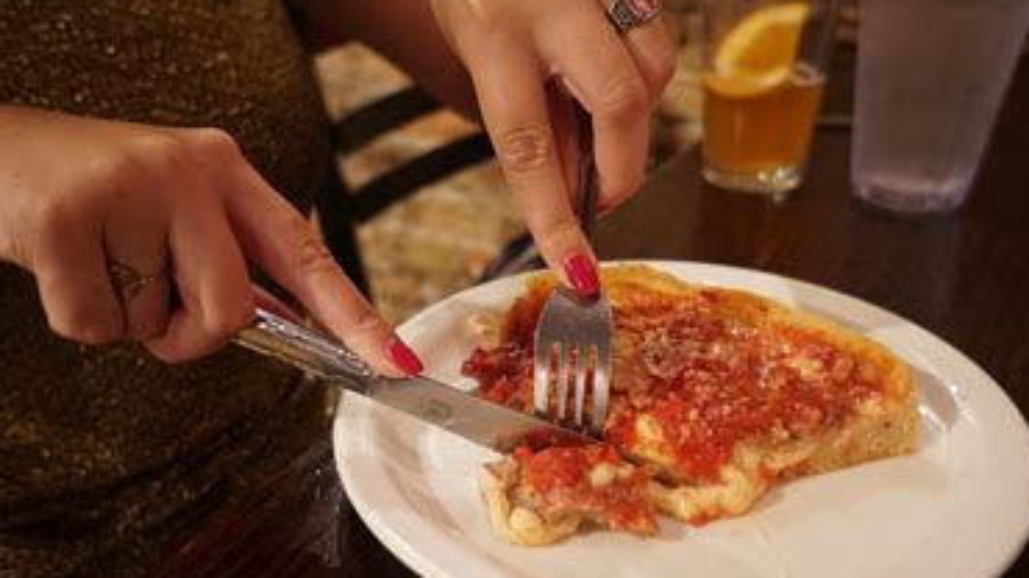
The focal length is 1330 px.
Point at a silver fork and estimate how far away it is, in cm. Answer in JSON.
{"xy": [577, 323], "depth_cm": 48.3}
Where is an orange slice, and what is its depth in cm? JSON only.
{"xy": [760, 51], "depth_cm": 68.1}
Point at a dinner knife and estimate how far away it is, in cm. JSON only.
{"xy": [404, 390], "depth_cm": 44.9}
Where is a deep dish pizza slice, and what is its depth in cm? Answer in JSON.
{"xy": [693, 409], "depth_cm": 47.2}
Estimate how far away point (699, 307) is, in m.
0.519
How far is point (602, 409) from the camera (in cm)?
47.2
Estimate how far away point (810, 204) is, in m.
0.689
